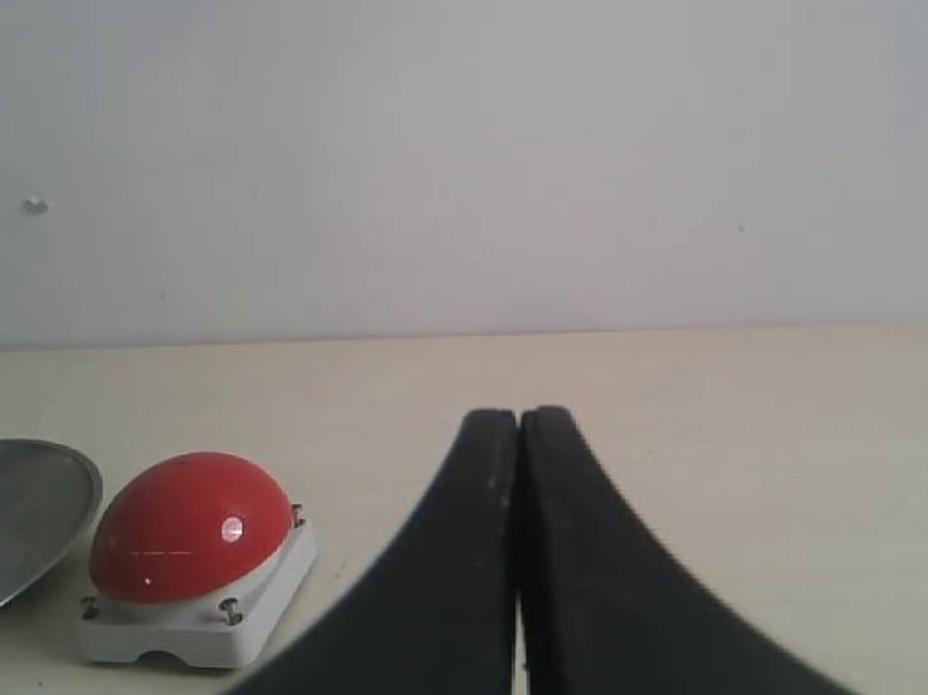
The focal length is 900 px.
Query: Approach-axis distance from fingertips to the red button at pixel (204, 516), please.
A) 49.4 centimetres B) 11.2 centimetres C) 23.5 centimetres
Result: C)
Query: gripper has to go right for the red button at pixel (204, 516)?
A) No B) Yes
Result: A)
